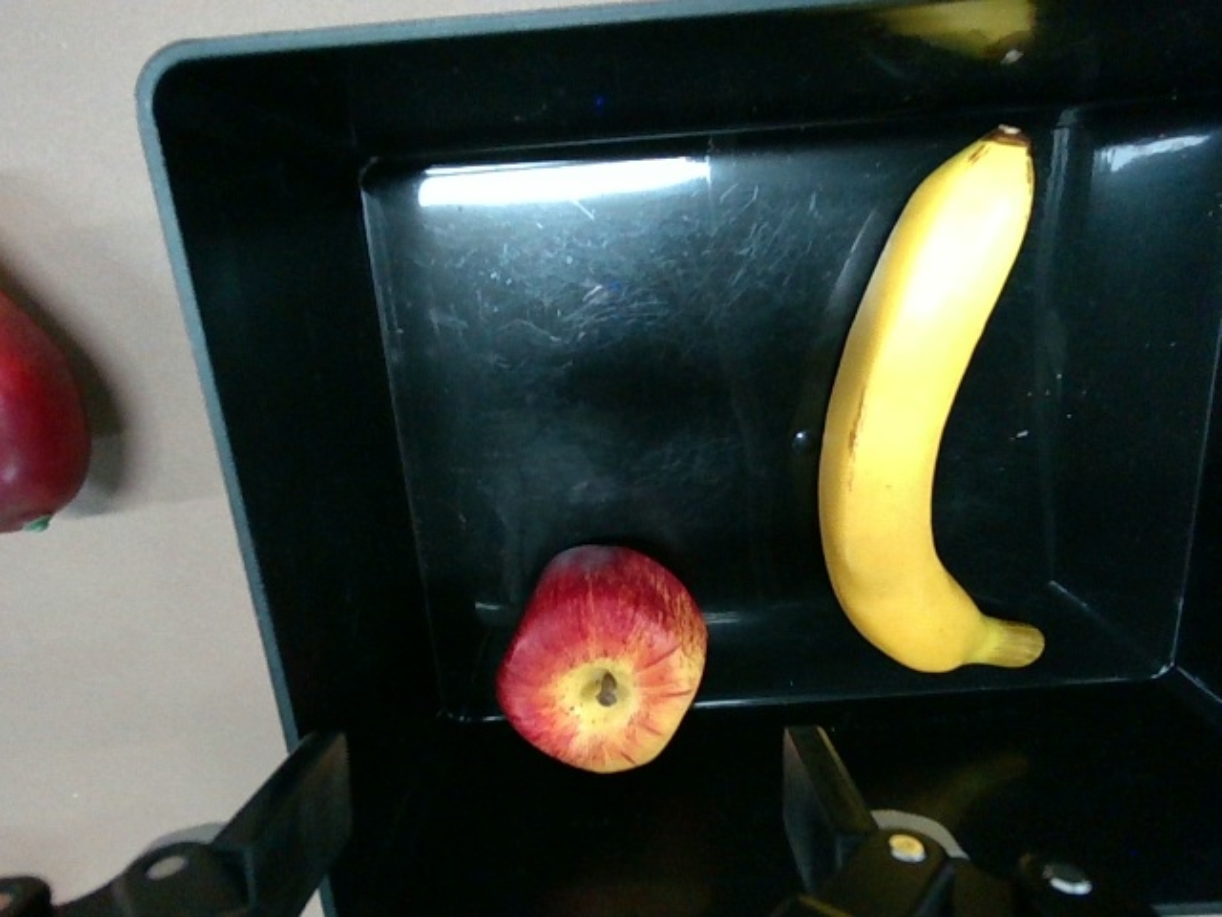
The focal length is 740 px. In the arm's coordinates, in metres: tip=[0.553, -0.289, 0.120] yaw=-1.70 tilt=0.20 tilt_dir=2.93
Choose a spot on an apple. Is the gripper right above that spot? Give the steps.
Apple: pixel (600, 669)
Going straight down, the gripper lands at: (586, 605)
Offset right in the image ≈ 0.004 m
Offset up in the image ≈ -0.023 m
Image right, in the arm's axes = (cos(yaw), sin(yaw)) = (cos(-1.70), sin(-1.70)) = (-0.129, -0.992)
Image up, in the arm's axes = (-sin(yaw), cos(yaw)) = (0.992, -0.129)
Move = offset right × image right + offset up × image up = 0.004 × (-0.129, -0.992) + (-0.023) × (0.992, -0.129) = (-0.023, -0.001) m
Goal = tip + move = (0.553, -0.289) + (-0.023, -0.001) = (0.530, -0.290) m
Distance to move = √((-0.023)² + (-0.001)²) = 0.023 m
Lined up (within 0.02 m)? 0.023 ≥ 0.02, so no
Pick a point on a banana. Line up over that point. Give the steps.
Banana: pixel (948, 256)
Going straight down, the gripper lands at: (586, 605)
Offset right in the image ≈ 0.112 m
Offset up in the image ≈ 0.102 m
Image right, in the arm's axes = (cos(yaw), sin(yaw)) = (cos(-1.70), sin(-1.70)) = (-0.129, -0.992)
Image up, in the arm's axes = (-sin(yaw), cos(yaw)) = (0.992, -0.129)
Move = offset right × image right + offset up × image up = 0.112 × (-0.129, -0.992) + 0.102 × (0.992, -0.129) = (0.087, -0.124) m
Goal = tip + move = (0.553, -0.289) + (0.087, -0.124) = (0.640, -0.413) m
Distance to move = √(0.087² + (-0.124)²) = 0.151 m
Lined up already (within 0.02 m)? 0.151 ≥ 0.02, so no
